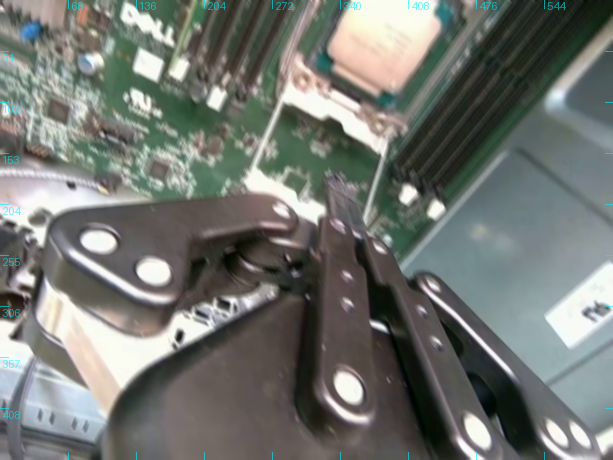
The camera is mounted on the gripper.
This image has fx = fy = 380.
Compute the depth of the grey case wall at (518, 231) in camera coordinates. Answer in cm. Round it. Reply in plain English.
Looking through the camera, the grey case wall at (518, 231) is about 18 centimeters away.
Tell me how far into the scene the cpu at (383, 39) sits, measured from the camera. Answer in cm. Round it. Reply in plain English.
The cpu at (383, 39) appears at a camera distance of 18 centimeters.
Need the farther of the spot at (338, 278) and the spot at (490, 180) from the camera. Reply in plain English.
Of the spot at (338, 278) and the spot at (490, 180), the camera is farther from the spot at (490, 180).
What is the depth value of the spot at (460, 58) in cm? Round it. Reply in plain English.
The distance from the camera to the spot at (460, 58) comes out to 19 centimeters.
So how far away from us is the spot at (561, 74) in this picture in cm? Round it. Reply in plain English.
Relative to the camera, the spot at (561, 74) sits at a depth of 20 centimeters.
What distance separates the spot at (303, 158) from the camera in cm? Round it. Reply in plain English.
The image puts the spot at (303, 158) at a depth of 22 centimeters.
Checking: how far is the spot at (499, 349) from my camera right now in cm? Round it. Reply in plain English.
The estimated depth of the spot at (499, 349) from the camera is 10 centimeters.
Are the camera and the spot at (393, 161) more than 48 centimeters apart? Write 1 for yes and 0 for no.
0
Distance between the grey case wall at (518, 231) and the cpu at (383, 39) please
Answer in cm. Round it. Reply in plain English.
The distance separating the grey case wall at (518, 231) and the cpu at (383, 39) is roughly 11 centimeters.
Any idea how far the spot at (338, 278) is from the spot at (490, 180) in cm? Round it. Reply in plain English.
The segment joining the spot at (338, 278) and the spot at (490, 180) has a length of 16 centimeters.
